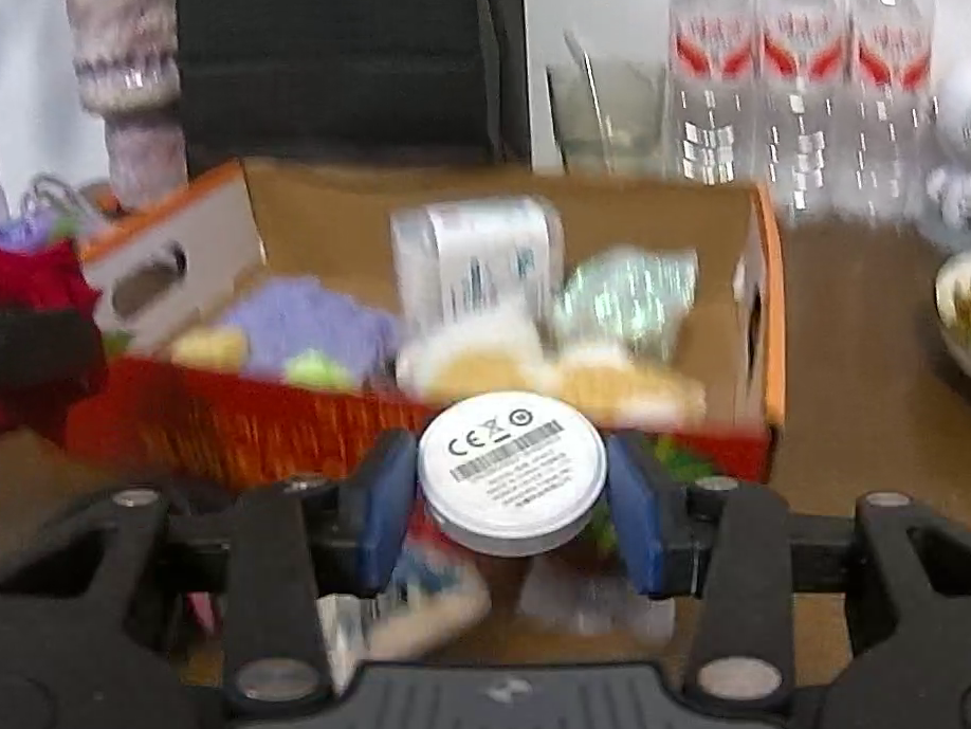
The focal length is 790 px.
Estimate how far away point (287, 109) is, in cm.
55.7
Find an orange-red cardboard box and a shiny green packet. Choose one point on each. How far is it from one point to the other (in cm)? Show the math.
Orange-red cardboard box: pixel (241, 222), depth: about 49.4 cm
Shiny green packet: pixel (628, 299), depth: about 34.9 cm
Gap across the image: about 23.3 cm
Depth gap = 49.4 - 34.9 = 14.5 cm
Total distance = sqrt(gap across the image^2 + depth gap^2) = sqrt(23.3^2 + 14.5^2) = 27.4 cm
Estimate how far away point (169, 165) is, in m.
0.640
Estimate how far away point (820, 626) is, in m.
0.219
